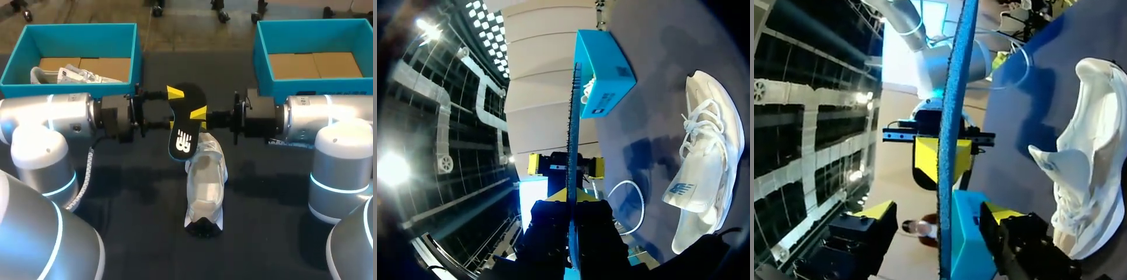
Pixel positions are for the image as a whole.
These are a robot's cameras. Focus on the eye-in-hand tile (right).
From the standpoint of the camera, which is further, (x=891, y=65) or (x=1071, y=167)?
(x=891, y=65)

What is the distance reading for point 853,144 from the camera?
5742 mm

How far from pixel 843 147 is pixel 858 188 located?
6.798 feet

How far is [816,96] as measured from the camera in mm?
3662

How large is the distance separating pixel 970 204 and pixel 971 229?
0.172 m

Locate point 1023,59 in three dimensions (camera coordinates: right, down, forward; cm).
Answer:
(32.1, -30.7, 56.3)

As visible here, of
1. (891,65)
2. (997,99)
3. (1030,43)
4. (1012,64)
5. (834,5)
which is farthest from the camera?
(834,5)

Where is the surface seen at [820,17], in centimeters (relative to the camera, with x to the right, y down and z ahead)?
(-307.1, -311.3, 280.1)

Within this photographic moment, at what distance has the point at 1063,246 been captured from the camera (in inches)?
6.43

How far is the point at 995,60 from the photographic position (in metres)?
1.614

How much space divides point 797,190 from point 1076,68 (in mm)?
5364

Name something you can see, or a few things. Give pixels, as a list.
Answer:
- blue-edged insole (952, 117)
- shoe (1096, 158)

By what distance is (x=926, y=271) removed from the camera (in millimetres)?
1771

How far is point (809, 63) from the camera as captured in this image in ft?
10.256

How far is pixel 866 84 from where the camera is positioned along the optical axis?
5697 millimetres

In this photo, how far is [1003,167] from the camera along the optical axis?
0.600 metres

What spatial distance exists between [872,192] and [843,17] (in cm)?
481.1

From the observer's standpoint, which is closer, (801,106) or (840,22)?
(801,106)
